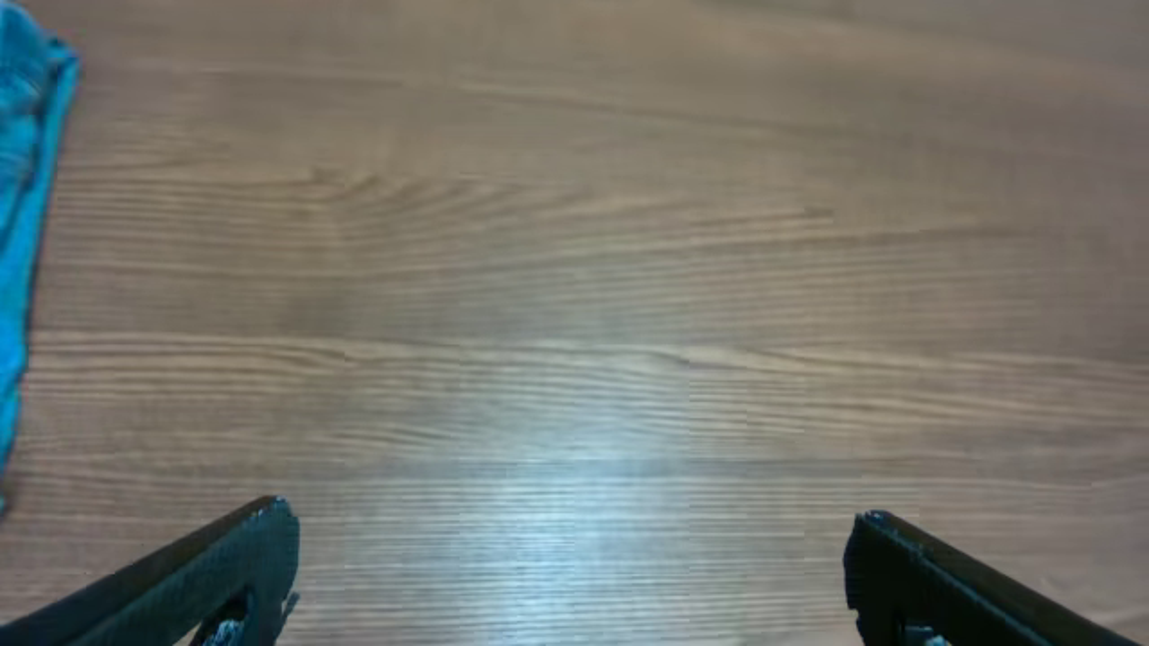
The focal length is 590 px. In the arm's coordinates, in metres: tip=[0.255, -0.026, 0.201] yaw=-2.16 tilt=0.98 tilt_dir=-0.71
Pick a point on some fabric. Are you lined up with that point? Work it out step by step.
Fabric: at (38, 61)
Going straight down, the gripper lands at: (488, 607)
Gap right in the picture ≈ -0.282 m
Gap up in the picture ≈ 0.273 m
Picture right, in the arm's axes = (cos(yaw), sin(yaw)) = (cos(-2.16), sin(-2.16)) = (-0.556, -0.831)
Picture up, in the arm's axes = (-sin(yaw), cos(yaw)) = (0.831, -0.556)
Move = gap right × picture right + gap up × picture up = -0.282 × (-0.556, -0.831) + 0.273 × (0.831, -0.556) = (0.384, 0.083) m
Target = tip + move = (0.255, -0.026) + (0.384, 0.083) = (0.639, 0.057) m
Distance to move = √(0.384² + 0.083²) = 0.393 m
Lined up (within 0.02 m)? 0.393 ≥ 0.02, so no
